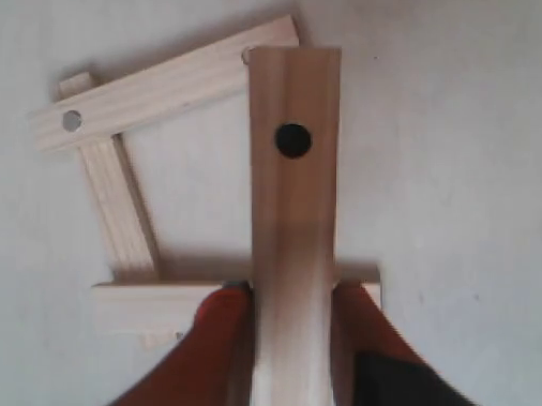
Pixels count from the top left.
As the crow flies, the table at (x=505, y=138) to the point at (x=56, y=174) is 18.1 cm.
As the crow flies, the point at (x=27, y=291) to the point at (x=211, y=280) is 9.1 cm.
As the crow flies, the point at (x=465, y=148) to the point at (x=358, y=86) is 4.3 cm.
